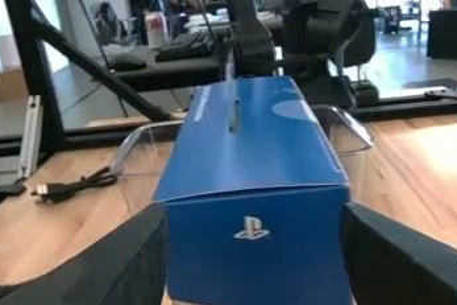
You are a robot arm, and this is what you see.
Moving forward 0.01 meters along where it's aimed, does the hand stay short of the blue box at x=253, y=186? yep
